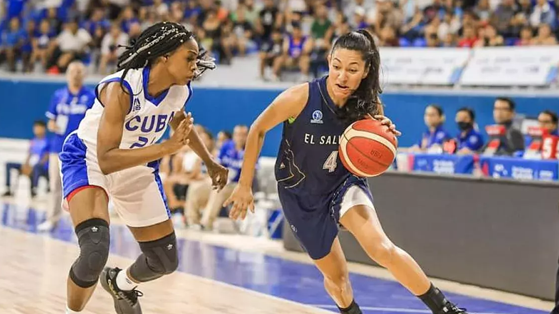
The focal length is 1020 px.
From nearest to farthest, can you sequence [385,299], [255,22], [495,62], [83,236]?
[83,236], [385,299], [495,62], [255,22]

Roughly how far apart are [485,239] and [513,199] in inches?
20.2

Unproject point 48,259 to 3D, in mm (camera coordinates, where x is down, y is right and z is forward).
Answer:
(1008, -2279, 10035)

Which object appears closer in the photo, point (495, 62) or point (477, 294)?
point (477, 294)

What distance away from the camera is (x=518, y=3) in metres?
16.3

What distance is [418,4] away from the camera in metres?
18.1

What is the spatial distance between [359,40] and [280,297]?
3483mm

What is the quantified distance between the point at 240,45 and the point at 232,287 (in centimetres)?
1163

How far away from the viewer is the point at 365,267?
36.0 ft

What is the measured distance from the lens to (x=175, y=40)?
5.40 m

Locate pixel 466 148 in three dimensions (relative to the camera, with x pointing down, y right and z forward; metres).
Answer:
(-0.09, 2.05, 11.11)

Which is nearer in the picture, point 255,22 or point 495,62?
point 495,62

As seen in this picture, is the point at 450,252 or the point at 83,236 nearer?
the point at 83,236

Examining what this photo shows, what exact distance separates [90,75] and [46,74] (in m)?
0.91

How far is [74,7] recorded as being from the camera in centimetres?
2453

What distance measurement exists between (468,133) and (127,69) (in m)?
6.58

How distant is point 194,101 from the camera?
18.9 metres

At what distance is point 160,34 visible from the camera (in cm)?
543

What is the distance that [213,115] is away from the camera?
60.8 feet

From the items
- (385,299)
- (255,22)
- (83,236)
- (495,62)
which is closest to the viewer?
(83,236)

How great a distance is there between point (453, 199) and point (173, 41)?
521 centimetres

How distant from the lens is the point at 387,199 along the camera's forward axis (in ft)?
35.5

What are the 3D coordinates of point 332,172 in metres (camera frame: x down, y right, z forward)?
(0.09, 0.29, 5.59)
